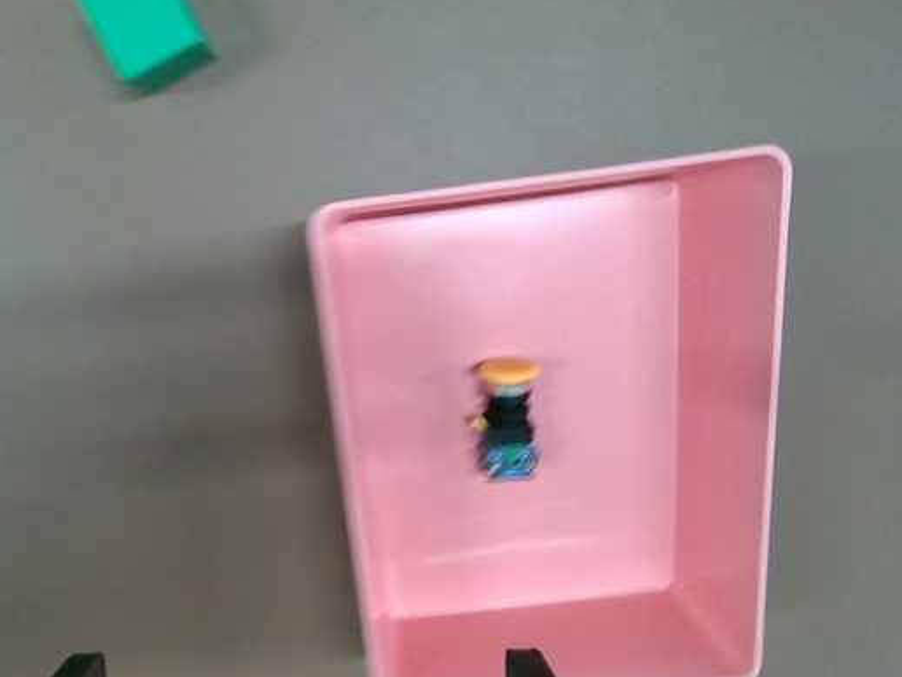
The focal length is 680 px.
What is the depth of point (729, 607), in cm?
44.2
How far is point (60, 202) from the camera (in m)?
0.44
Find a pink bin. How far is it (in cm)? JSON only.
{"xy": [633, 277], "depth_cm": 44.9}
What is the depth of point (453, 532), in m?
0.51
